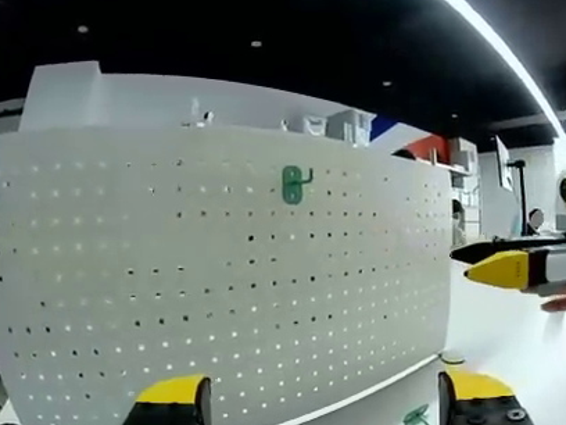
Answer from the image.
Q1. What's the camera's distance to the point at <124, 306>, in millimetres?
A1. About 246 mm from the camera.

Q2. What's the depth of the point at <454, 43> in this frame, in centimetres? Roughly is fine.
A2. 226 cm or so.

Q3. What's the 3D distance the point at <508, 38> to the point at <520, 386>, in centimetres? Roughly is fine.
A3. approx 329 cm

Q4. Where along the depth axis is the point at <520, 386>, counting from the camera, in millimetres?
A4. Approximately 289 mm.

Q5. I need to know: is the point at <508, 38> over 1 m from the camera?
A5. Yes.

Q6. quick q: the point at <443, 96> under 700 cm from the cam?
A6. Yes.

